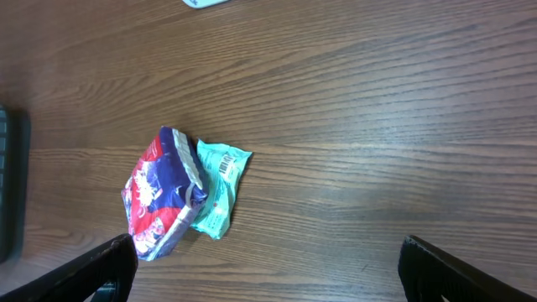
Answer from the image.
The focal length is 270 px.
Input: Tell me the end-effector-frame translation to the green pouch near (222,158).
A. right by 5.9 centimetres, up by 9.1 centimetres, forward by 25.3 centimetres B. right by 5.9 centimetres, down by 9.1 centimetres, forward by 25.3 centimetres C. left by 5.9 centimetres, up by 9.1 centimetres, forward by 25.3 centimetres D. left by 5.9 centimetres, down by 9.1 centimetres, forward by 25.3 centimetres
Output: D
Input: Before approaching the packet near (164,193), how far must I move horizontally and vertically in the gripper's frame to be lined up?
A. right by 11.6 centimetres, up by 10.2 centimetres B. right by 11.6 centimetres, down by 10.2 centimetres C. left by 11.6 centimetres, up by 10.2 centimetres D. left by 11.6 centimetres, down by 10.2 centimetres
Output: D
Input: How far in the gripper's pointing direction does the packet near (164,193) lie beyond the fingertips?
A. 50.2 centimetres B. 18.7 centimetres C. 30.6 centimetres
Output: B
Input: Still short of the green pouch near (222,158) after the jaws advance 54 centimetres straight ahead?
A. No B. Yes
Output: A
